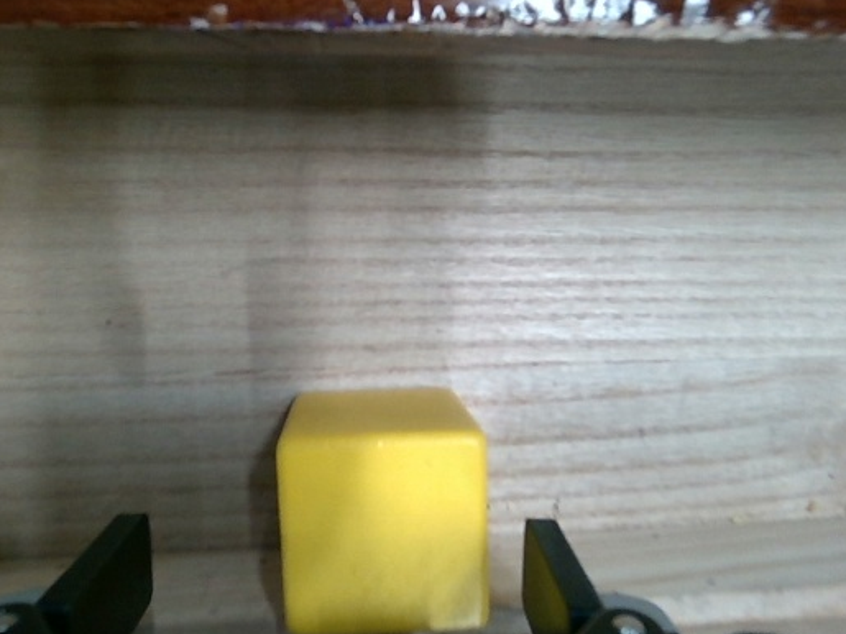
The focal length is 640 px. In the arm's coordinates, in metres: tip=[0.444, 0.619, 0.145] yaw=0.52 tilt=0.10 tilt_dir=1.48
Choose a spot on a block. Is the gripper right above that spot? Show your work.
Block: at (381, 531)
Spot straight below the gripper: (343, 534)
Offset right in the picture ≈ 0.009 m
Offset up in the picture ≈ 0.004 m
Picture right, in the arm's axes = (cos(yaw), sin(yaw)) = (cos(0.52), sin(0.52)) = (0.868, 0.497)
Picture up, in the arm's axes = (-sin(yaw), cos(yaw)) = (-0.497, 0.868)
Move = offset right · picture right + offset up · picture up = 0.009 · (0.868, 0.497) + 0.004 · (-0.497, 0.868) = (0.006, 0.008) m
New position = tip + move = (0.444, 0.619) + (0.006, 0.008) = (0.450, 0.627) m
Distance to move = √(0.006² + 0.008²) = 0.010 m
Lined up (within 0.02 m)? 0.010 < 0.02, so yes
